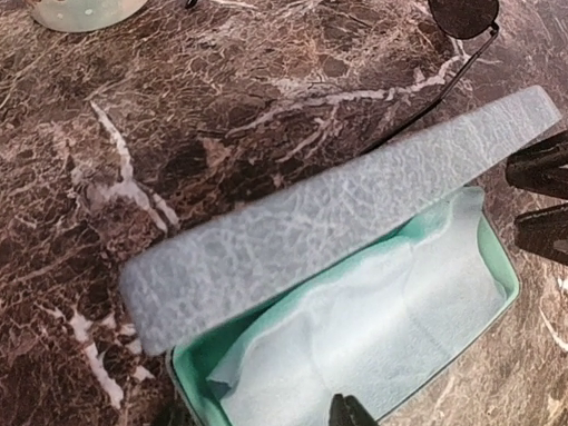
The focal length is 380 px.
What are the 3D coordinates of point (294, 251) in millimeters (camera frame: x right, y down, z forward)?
(2, 7, 67)

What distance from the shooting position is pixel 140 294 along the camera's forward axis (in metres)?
0.058

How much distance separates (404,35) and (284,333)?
0.668 ft

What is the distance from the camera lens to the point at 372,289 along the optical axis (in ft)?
0.456

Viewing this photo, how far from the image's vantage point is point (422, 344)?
0.490 feet

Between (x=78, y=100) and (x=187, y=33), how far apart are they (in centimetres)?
6.6

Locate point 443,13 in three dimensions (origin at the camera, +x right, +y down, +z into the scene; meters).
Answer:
(0.116, -0.140, 0.231)

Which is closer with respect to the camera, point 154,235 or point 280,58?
point 154,235

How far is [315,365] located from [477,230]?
102 millimetres

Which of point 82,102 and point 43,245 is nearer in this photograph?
point 43,245

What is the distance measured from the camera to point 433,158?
3.32 inches

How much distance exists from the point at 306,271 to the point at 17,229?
0.126 metres

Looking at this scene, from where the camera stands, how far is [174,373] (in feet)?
0.383

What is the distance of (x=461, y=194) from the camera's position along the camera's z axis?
0.496ft

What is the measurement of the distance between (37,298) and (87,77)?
0.103 metres

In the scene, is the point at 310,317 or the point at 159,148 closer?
the point at 310,317

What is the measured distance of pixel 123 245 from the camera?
0.139 metres

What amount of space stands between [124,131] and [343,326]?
0.399ft

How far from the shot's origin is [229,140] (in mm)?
165

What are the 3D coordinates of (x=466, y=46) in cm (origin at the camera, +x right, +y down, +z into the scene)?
(13.7, -12.2, 24.4)

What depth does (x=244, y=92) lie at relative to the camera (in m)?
0.176

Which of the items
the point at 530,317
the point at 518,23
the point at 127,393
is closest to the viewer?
the point at 127,393

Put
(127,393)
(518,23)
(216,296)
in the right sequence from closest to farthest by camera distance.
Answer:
(216,296), (127,393), (518,23)
